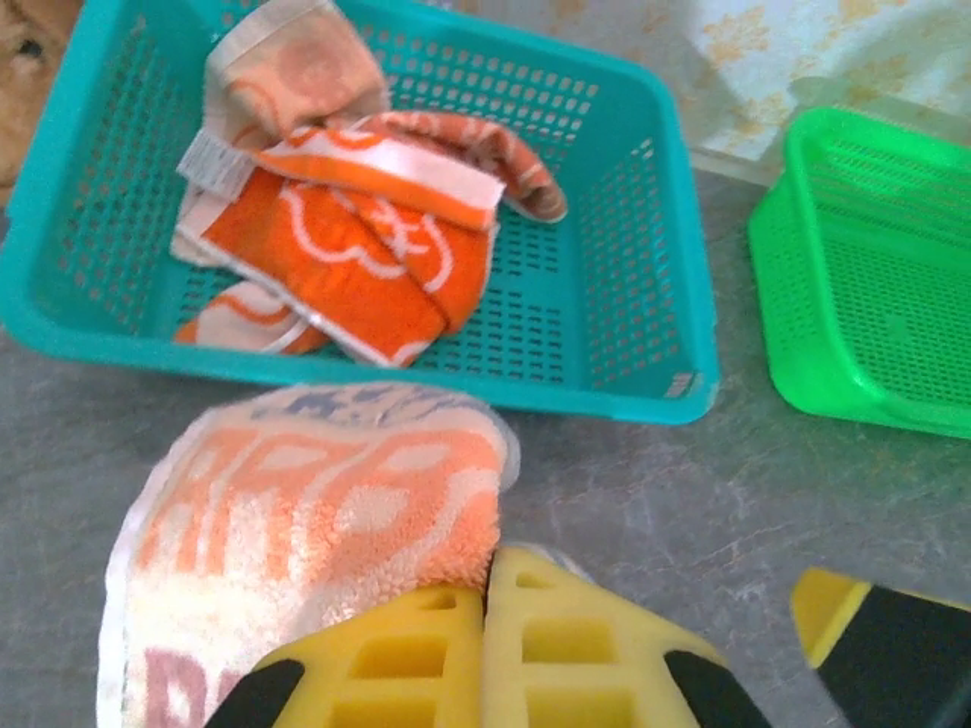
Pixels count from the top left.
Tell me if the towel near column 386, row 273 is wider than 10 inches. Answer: no
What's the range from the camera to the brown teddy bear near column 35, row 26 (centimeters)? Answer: roughly 30.8 centimeters
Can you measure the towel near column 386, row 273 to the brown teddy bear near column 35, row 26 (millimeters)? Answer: roughly 219 millimeters
